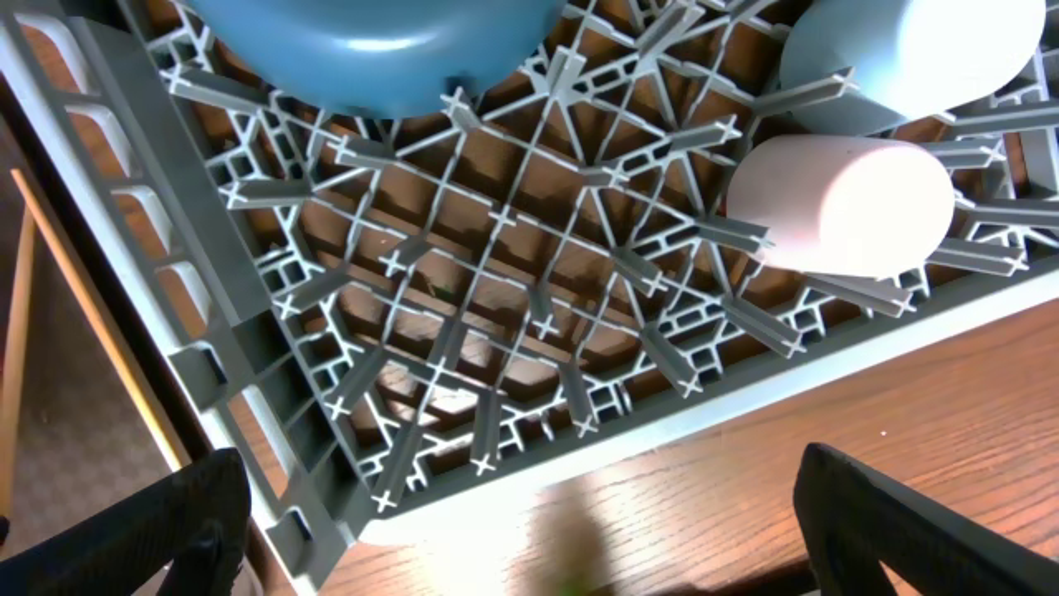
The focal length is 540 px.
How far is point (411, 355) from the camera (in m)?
0.34
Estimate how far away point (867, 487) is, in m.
0.08
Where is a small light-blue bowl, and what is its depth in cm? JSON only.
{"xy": [896, 60], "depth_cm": 21.7}
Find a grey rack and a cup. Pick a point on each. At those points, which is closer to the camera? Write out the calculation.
Grey rack: pixel (497, 381), depth ≈ 34.1 cm
Cup: pixel (844, 199), depth ≈ 22.2 cm
Comparison: 22.2 < 34.1
Answer: cup
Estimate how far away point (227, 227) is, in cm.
30.2
